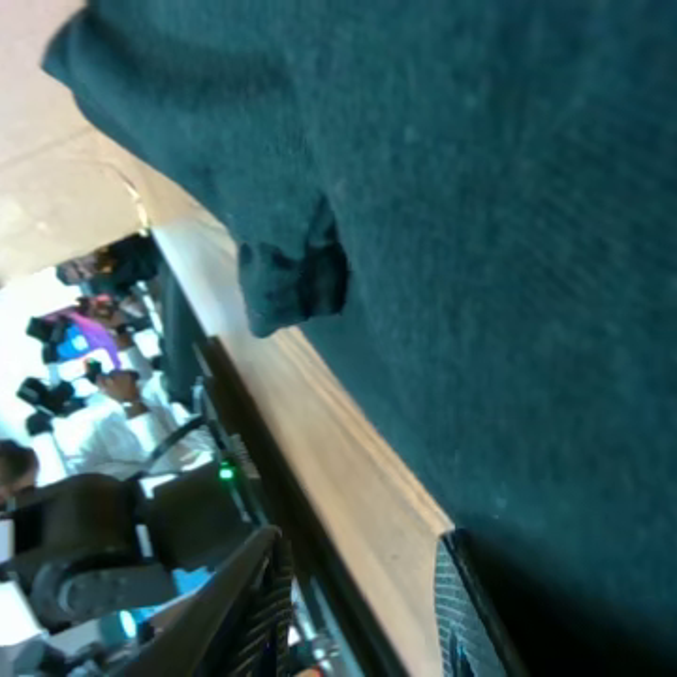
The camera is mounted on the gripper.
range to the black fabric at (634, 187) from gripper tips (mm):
69
